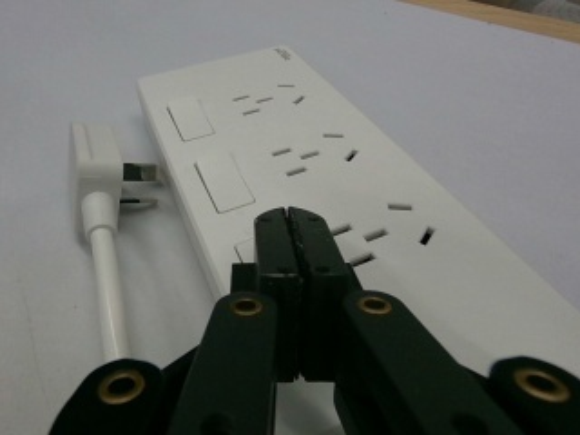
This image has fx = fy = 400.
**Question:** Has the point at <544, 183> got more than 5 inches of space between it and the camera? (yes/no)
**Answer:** Yes.

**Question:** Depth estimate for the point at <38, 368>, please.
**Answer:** About 4.6 inches.

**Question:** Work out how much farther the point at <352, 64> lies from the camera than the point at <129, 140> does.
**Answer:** About 2.2 inches.

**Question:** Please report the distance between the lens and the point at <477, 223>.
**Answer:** About 5.1 inches.

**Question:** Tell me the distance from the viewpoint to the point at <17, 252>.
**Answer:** About 5.8 inches.

